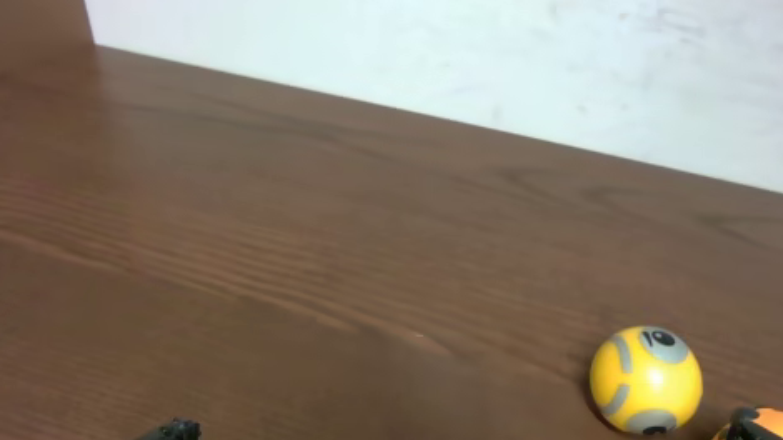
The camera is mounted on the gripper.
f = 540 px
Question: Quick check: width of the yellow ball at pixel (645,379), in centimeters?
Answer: 5.6 cm

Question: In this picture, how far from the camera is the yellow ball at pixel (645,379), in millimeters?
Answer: 272 mm

